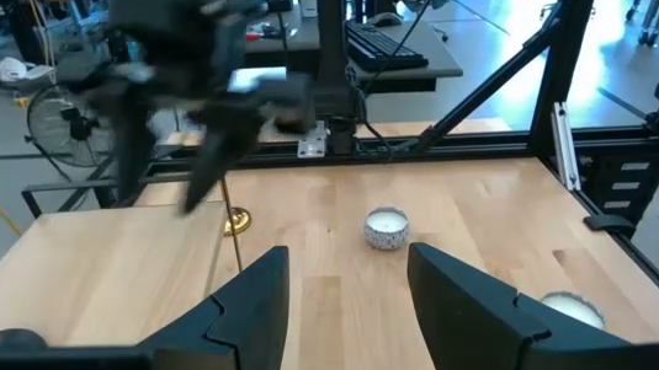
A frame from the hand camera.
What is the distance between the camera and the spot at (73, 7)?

4134 millimeters

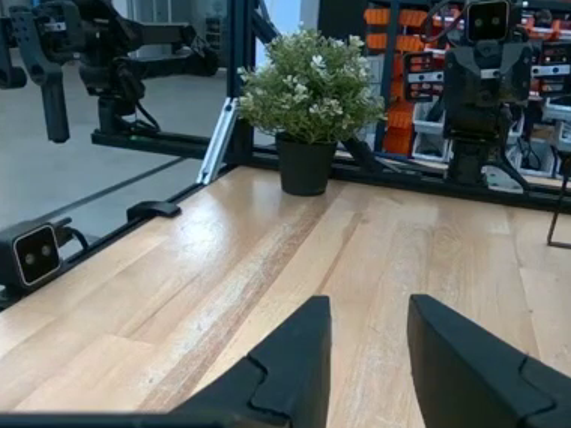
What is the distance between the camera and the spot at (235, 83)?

740 millimeters

